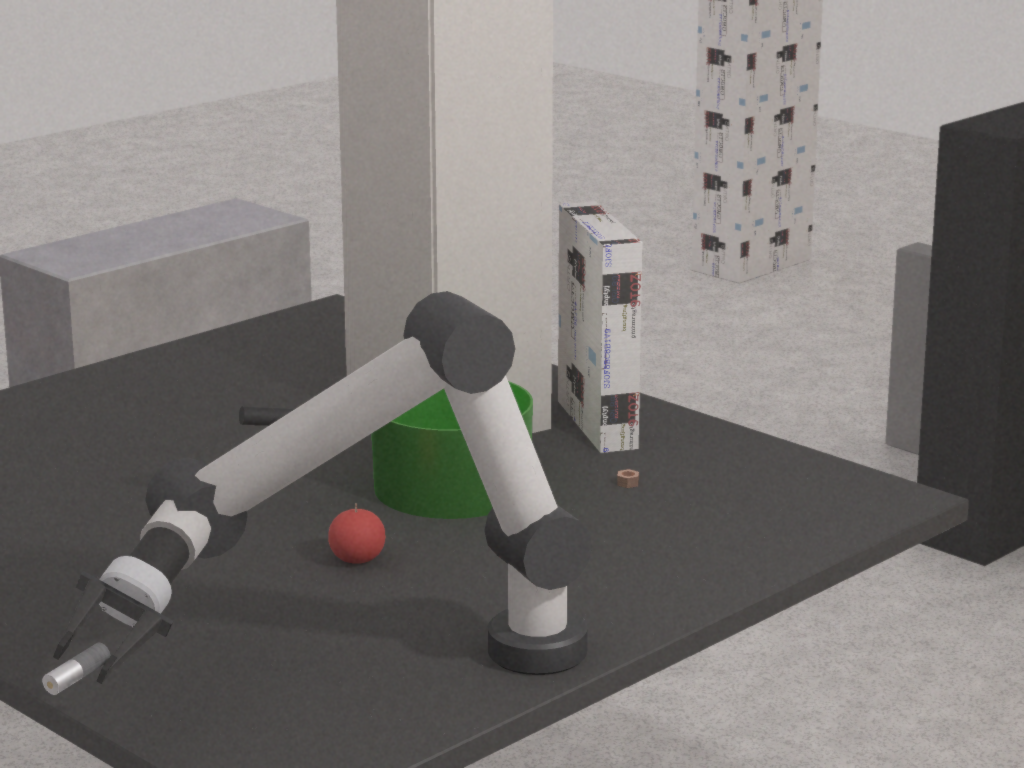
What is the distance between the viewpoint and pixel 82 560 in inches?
103.30

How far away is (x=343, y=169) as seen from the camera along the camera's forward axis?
300.2cm

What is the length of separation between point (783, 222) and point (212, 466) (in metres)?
4.074

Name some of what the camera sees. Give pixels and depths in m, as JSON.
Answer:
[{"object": "nut", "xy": [628, 478], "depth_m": 2.820}, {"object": "box", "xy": [599, 325], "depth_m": 2.887}]

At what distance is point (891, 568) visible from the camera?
4.426 meters

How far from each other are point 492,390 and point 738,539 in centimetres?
55.4

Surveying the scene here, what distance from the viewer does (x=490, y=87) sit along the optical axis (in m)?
2.811

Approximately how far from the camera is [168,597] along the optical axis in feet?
7.346

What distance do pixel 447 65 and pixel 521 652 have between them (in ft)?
2.600

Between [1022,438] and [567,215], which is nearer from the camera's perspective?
[567,215]

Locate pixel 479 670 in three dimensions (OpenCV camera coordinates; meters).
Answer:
(-0.034, 0.297, 2.363)

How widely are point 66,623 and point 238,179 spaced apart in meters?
4.832

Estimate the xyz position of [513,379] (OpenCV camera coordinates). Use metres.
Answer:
(0.002, -0.006, 2.961)

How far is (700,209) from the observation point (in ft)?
20.307

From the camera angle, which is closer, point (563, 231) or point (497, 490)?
point (497, 490)

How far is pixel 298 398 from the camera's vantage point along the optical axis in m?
3.128

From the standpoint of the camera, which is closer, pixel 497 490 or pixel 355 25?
pixel 497 490

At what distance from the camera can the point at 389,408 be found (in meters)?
2.247
